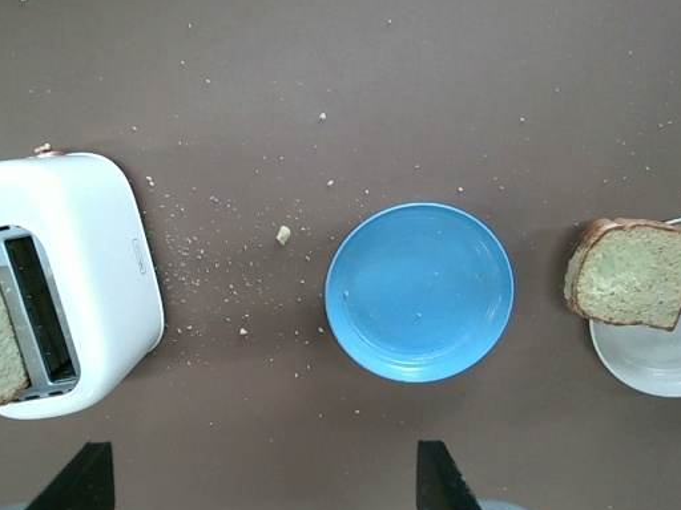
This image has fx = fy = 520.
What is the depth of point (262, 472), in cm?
62.4
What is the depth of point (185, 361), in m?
0.599
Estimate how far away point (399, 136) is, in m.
0.530
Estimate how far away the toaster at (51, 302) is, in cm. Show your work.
True size ≈ 21.3 cm
Edge pixels: (10, 161), (83, 408)
Size in pixels = √((83 − 10)² + (408 − 161)²) = 258 px
Depth = focal length × true size ÷ size in pixels = 520 × 21.3 ÷ 258 = 42.9 cm
